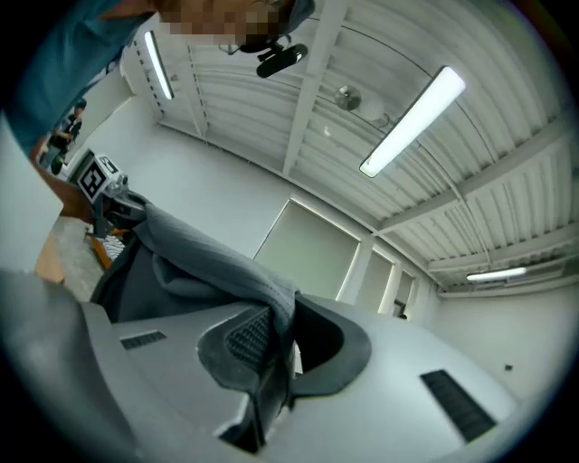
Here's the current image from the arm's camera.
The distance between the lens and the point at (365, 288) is 2.27 meters.
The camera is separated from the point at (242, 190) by 2.17 meters.
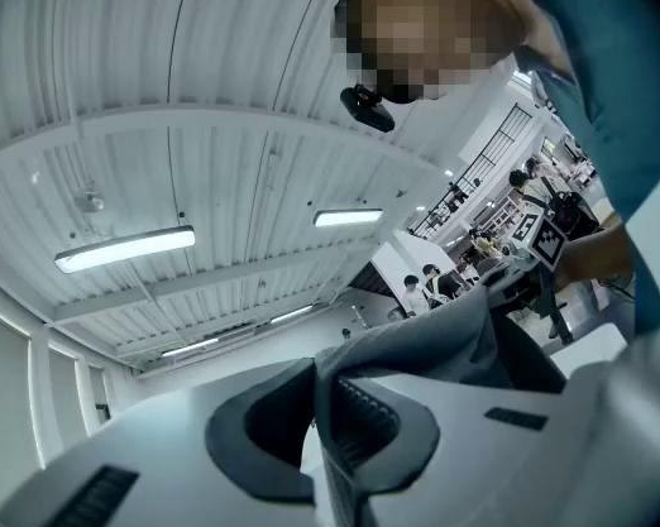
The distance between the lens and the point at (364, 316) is 5.21 meters.
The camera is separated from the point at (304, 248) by 2.99 meters.
